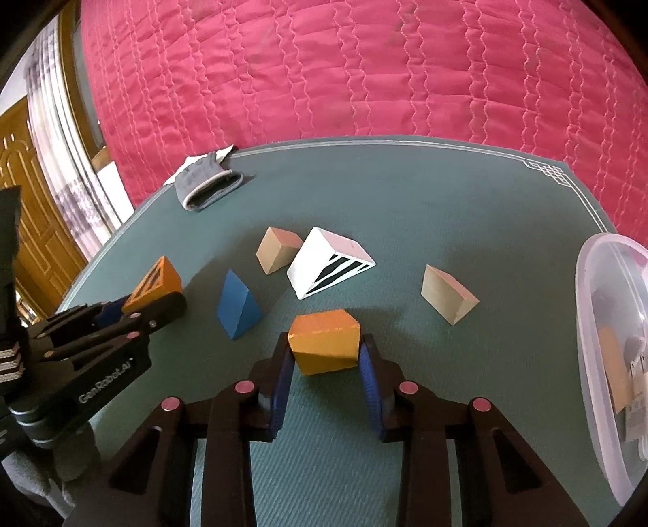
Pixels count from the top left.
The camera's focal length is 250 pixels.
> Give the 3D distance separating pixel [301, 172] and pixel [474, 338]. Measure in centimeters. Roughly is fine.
27 centimeters.
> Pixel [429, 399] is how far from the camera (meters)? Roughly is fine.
0.07 meters.
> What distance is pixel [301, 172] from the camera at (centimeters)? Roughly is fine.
30 centimeters.
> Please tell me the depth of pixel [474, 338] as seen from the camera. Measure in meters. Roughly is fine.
0.12 meters.
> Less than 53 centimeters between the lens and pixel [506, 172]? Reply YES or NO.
YES.
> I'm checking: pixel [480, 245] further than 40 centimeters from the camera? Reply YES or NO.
NO.
